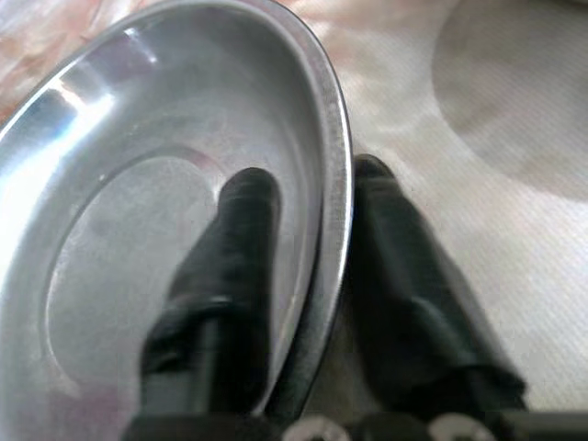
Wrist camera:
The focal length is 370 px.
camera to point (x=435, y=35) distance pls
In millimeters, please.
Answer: The camera is 118 millimeters from point (x=435, y=35).
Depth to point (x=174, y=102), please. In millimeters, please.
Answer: Maybe 156 millimeters.
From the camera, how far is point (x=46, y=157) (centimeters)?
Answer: 17.4 centimeters.
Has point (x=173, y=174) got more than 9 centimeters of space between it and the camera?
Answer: Yes.
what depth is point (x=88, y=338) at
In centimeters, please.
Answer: 13.1 centimeters.
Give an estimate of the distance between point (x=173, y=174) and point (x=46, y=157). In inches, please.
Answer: Somewhere around 2.9 inches.
